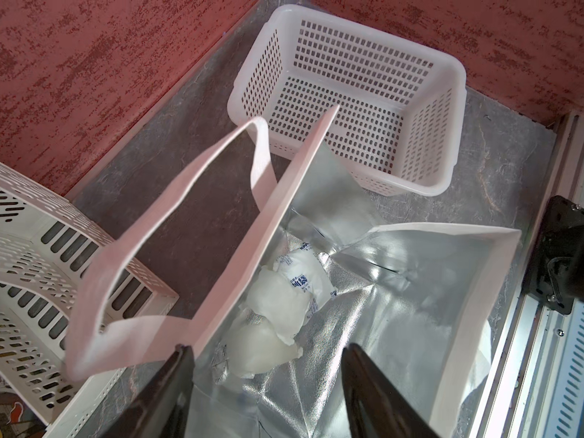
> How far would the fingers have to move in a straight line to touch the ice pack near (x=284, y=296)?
approximately 26.3 cm
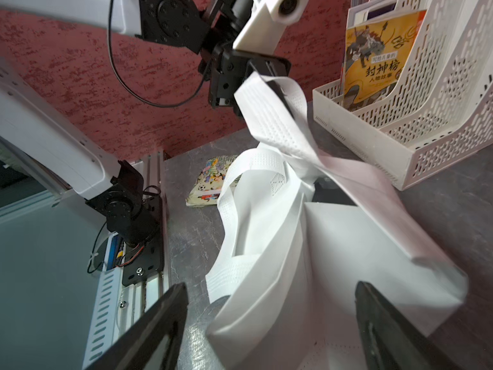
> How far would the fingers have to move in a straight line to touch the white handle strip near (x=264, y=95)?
approximately 12.3 cm
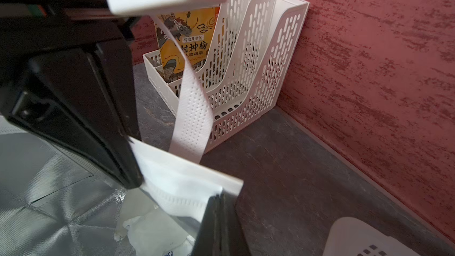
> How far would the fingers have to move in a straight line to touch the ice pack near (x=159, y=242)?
approximately 24.4 cm
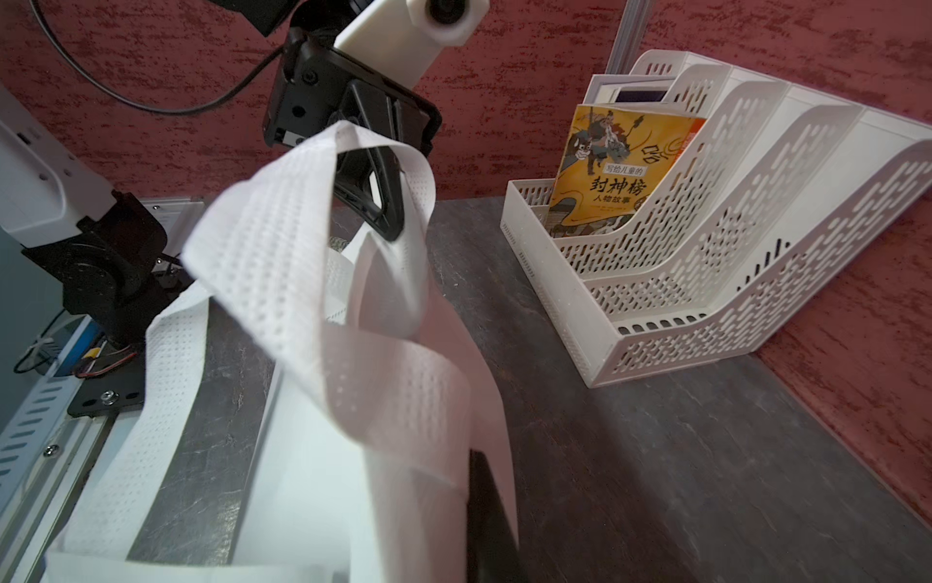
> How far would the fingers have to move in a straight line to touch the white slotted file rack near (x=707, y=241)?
approximately 43.7 cm
